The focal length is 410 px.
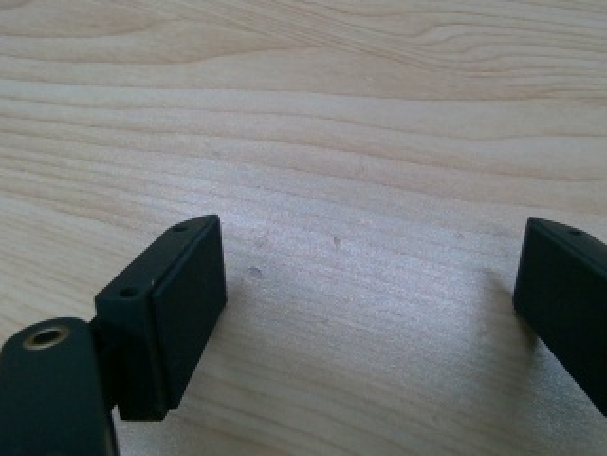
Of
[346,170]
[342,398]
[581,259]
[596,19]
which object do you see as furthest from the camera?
[596,19]

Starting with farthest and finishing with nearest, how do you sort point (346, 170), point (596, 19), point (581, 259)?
1. point (596, 19)
2. point (346, 170)
3. point (581, 259)

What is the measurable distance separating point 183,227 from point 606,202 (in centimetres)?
11.4

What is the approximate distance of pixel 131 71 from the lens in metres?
0.144

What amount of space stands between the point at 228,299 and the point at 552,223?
0.076 metres

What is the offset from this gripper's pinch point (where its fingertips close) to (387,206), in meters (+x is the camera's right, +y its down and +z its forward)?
(0.006, -0.013, 0.003)

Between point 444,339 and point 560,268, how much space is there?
34 mm

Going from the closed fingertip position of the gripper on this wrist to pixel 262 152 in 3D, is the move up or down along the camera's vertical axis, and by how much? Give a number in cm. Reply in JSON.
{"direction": "up", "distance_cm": 2.9}

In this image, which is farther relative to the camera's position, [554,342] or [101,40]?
[101,40]

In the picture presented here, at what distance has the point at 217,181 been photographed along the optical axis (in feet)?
0.400

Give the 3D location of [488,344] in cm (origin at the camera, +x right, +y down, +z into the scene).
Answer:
(4.5, 2.8, 9.6)

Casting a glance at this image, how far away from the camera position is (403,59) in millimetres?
140

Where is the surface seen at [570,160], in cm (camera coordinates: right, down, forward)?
(8.0, -2.0, 11.8)

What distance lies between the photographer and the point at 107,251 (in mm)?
114

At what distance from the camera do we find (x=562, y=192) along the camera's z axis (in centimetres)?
11.3

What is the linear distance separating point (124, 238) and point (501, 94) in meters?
0.124

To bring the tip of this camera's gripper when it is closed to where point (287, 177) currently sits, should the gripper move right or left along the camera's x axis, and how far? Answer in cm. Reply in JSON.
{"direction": "left", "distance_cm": 2.3}

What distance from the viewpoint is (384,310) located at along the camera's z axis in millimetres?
101

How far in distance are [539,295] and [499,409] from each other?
0.029m

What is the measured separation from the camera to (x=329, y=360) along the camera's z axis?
97mm

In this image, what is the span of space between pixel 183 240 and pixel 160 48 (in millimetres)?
101

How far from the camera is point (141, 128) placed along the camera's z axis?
133 mm

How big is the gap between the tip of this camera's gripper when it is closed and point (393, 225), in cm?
1.0

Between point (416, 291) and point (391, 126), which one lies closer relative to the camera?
point (416, 291)

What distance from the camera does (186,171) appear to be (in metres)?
0.124

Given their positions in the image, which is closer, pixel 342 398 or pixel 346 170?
pixel 342 398

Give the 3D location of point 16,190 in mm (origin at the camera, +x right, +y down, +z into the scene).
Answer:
(-82, -11, 125)
